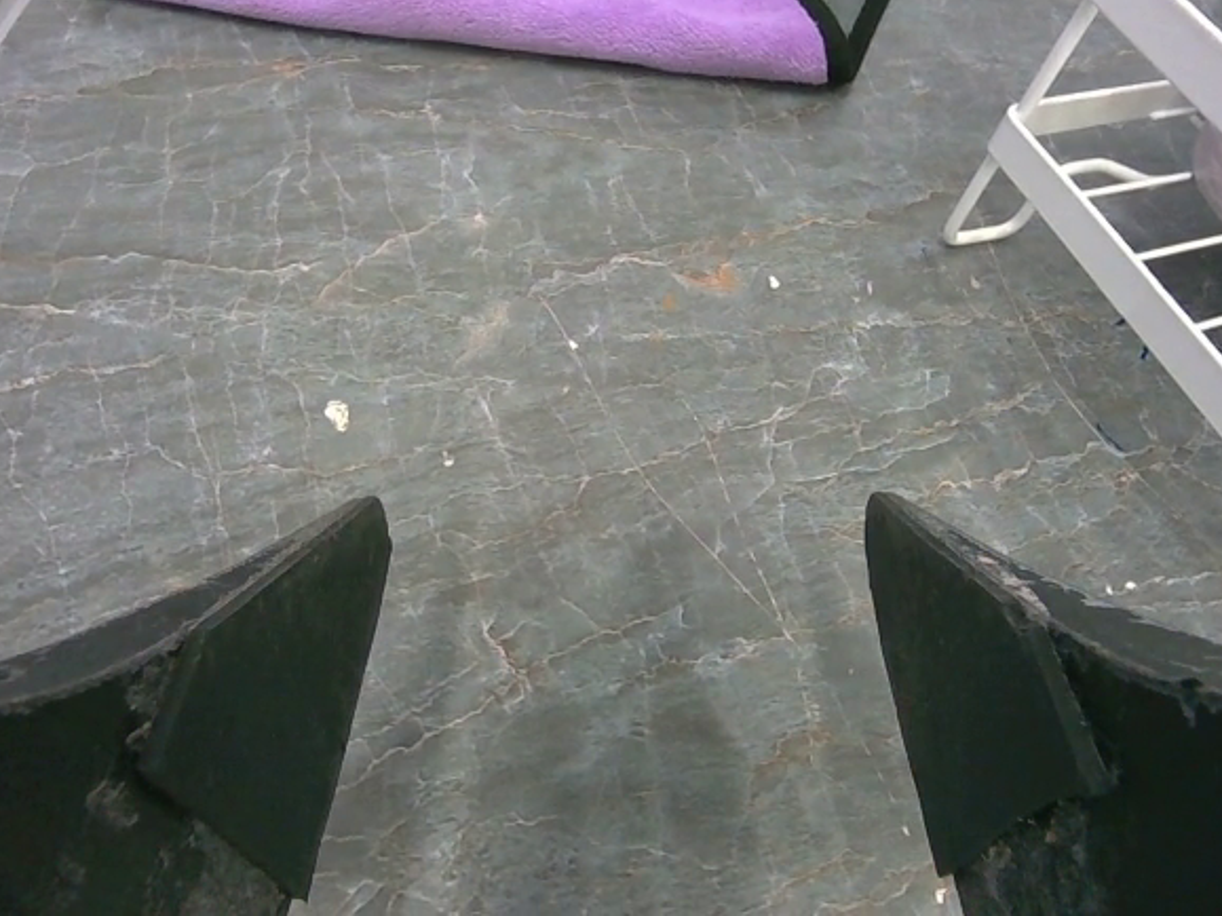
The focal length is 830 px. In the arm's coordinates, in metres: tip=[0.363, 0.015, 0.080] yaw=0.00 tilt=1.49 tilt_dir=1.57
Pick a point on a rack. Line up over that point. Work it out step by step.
Rack: pixel (1212, 81)
Where the gripper would land: (603, 641)
Gap right in the picture ~ 0.130 m
Gap up in the picture ~ 0.095 m
Picture right, in the arm's axes = (cos(yaw), sin(yaw)) = (cos(0.00), sin(0.00)) = (1.000, 0.000)
Picture up, in the arm's axes = (-sin(yaw), cos(yaw)) = (0.000, 1.000)
Move = gap right * picture right + gap up * picture up = 0.130 * (1.000, 0.000) + 0.095 * (0.000, 1.000) = (0.130, 0.095) m
Target = tip + move = (0.363, 0.015) + (0.130, 0.095) = (0.493, 0.110) m
Length of the move = sqrt(0.130**2 + 0.095**2) = 0.161 m
Lined up already (within 0.02 m)? 0.161 >= 0.02, so no
